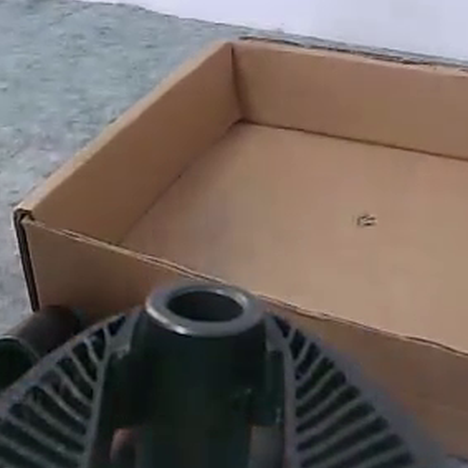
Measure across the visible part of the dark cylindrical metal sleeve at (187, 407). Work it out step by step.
Real span ≈ 1.6 cm
Endpoints: (146, 407), (252, 407)
Span in the image = 252 - 146 = 106 px
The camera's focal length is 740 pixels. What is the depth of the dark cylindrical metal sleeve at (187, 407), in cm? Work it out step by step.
Depth = focal length * real span / span in the image = 740 * 1.6 / 106 = 11.2 cm
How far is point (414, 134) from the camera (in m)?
0.32
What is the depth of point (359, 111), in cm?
32.1
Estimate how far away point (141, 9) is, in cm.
48.7
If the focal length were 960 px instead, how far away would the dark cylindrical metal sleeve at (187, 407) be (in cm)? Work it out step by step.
Depth = focal length * real span / span in the image = 960 * 1.6 / 106 = 14.5 cm
